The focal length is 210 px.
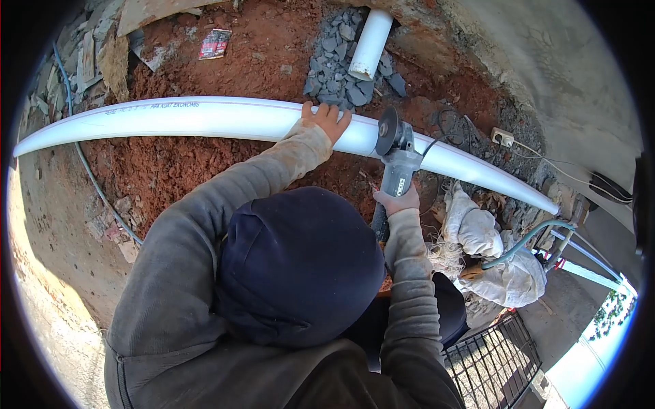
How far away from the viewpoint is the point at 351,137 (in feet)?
1.47

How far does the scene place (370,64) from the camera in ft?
1.81

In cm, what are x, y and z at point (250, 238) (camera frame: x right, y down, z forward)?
(-6.9, 2.9, 17.1)

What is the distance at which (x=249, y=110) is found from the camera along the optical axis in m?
0.35

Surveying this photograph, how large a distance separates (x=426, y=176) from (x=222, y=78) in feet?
2.36

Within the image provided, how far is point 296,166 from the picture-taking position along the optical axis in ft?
1.10

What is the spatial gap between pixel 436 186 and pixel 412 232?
39.2cm

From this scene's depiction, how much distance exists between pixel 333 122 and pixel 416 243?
0.28 meters

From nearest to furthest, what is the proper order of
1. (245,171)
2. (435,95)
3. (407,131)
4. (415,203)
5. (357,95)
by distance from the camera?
(245,171), (407,131), (415,203), (357,95), (435,95)

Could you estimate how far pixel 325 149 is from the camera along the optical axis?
0.37 meters

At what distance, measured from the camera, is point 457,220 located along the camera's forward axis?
561mm

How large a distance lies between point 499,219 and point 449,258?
0.41 metres

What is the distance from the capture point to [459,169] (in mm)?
503

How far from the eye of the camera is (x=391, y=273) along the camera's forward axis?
415 mm

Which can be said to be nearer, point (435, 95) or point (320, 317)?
point (320, 317)

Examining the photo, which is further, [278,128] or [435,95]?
[435,95]

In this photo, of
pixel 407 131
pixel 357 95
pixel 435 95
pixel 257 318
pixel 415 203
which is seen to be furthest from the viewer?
pixel 435 95

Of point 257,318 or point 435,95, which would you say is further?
point 435,95

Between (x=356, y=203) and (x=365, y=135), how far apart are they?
229mm

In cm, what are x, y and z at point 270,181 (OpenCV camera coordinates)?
(-8.6, -3.5, 29.7)

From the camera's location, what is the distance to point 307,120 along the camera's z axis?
0.36 m

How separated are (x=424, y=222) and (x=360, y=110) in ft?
1.57

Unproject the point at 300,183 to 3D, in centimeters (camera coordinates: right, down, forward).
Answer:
(-8.8, -6.5, 61.6)
